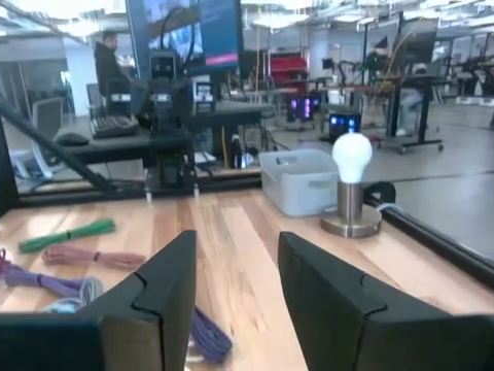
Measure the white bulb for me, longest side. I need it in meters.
Best guess, 0.078 metres.
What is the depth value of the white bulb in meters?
Around 0.517 metres.
